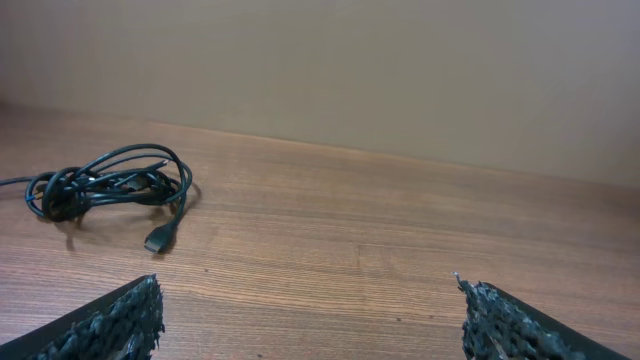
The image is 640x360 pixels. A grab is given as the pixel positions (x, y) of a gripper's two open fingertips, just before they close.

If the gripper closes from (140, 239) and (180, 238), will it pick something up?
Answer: Yes

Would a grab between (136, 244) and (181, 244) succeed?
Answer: Yes

